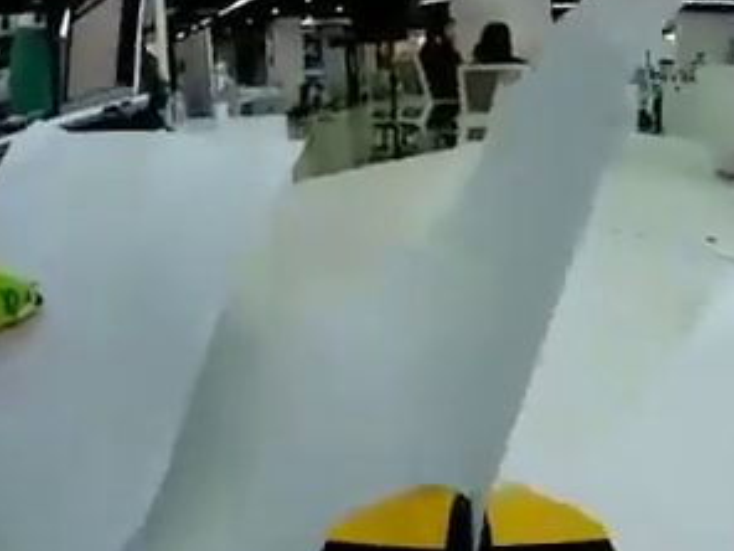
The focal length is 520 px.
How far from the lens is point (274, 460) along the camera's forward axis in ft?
0.641

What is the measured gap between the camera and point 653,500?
146 millimetres

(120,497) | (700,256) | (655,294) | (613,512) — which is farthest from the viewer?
(700,256)

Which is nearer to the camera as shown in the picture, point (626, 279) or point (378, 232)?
point (626, 279)

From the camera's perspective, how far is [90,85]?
733mm

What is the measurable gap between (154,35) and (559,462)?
353.5 centimetres

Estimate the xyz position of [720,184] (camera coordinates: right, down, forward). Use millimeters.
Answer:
(408, -105, 504)

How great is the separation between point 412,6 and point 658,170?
184.75 inches

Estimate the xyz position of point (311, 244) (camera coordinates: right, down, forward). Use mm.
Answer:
(-48, -26, 445)

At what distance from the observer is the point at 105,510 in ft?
0.568

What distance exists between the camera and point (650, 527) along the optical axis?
0.444 ft

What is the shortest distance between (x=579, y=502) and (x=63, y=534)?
19.1cm

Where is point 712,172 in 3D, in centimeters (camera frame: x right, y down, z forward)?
(44.5, -13.4, 56.4)

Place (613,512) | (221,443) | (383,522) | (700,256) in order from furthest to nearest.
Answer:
(700,256)
(221,443)
(613,512)
(383,522)

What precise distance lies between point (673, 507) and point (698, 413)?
5.7 cm

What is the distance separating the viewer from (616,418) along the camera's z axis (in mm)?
190

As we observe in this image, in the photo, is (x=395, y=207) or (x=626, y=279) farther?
(x=395, y=207)

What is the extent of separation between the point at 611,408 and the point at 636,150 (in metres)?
0.682

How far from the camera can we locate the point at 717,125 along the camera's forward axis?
1.727 ft

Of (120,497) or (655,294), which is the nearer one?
(120,497)

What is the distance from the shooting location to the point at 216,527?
0.541 feet

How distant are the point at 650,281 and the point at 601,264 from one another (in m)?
0.042

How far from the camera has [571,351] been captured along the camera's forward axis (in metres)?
0.242
